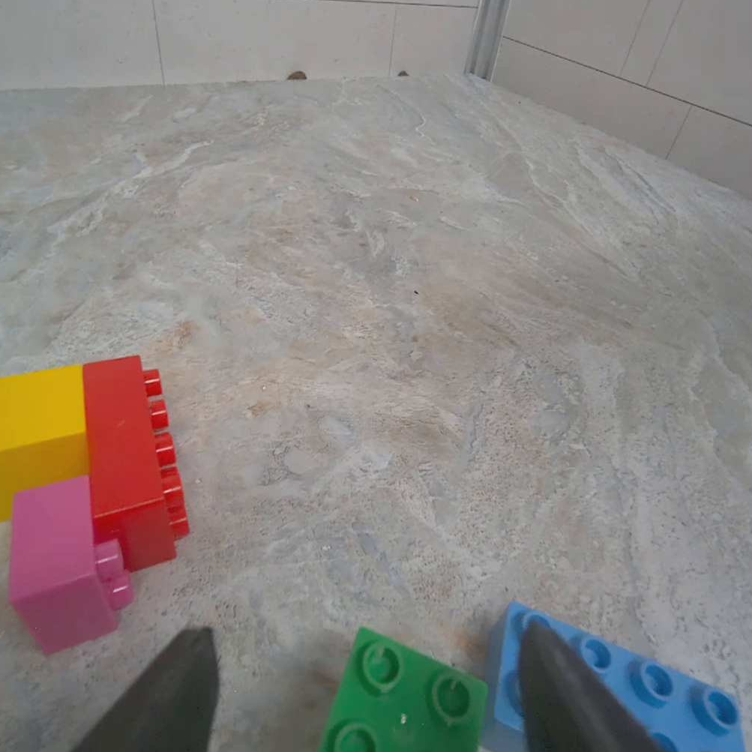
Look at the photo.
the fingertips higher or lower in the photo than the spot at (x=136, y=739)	higher
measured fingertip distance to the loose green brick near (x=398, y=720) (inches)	1.0
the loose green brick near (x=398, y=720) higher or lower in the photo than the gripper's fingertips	lower
